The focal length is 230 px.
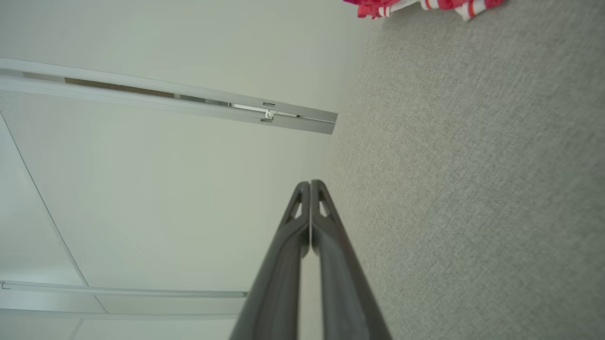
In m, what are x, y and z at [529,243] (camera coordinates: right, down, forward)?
(0.115, 0.038, 0.112)

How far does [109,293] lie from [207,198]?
0.84 metres

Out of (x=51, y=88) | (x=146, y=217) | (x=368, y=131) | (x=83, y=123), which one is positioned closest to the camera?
(x=368, y=131)

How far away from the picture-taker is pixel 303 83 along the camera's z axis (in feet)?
2.22

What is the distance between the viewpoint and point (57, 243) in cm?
90.4

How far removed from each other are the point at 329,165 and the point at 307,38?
0.40 metres

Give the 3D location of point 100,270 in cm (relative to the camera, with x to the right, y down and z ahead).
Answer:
(-91.0, 45.9, 101.3)

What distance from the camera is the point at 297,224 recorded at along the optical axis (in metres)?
0.08

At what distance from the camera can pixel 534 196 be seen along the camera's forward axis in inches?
4.40

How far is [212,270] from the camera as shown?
3.628ft

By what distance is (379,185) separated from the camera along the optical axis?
0.24m

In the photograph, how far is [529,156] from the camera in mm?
116

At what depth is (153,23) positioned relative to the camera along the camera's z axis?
0.56 metres

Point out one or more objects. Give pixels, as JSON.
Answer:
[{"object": "garment", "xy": [425, 5]}]

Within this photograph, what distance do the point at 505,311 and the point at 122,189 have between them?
1007mm

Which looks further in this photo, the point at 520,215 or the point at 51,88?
the point at 51,88

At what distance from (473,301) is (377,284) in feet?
0.32

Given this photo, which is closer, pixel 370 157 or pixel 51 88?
pixel 370 157
